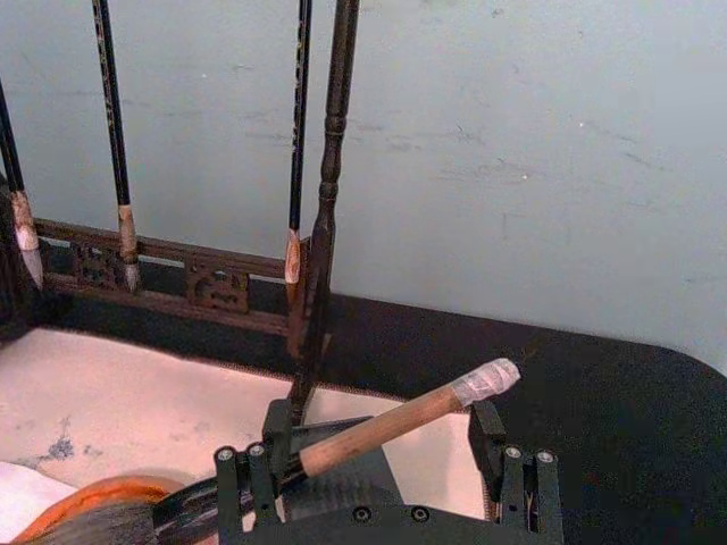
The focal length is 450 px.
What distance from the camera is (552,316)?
0.48 metres

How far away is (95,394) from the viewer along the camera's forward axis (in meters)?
0.33

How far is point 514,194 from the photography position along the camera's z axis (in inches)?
16.79

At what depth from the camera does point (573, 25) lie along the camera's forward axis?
0.36m

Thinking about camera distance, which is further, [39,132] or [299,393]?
[39,132]

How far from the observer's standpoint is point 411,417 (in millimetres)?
211

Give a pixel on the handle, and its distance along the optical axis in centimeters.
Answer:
(398, 424), 21.1 centimeters

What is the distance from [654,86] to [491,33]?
144 millimetres

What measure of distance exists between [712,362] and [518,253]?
24.4 centimetres

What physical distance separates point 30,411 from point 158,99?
302 millimetres

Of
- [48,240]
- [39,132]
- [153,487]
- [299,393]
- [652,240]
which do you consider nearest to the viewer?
[153,487]

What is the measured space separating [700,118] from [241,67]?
0.41 m

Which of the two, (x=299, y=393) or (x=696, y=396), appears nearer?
(x=299, y=393)

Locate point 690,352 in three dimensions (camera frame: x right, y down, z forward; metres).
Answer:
(0.349, 0.085, 0.470)

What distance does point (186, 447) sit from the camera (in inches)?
11.59

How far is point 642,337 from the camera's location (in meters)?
0.47

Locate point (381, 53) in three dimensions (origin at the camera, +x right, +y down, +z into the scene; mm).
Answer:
(18, -193, 391)

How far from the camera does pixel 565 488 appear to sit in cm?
29.4
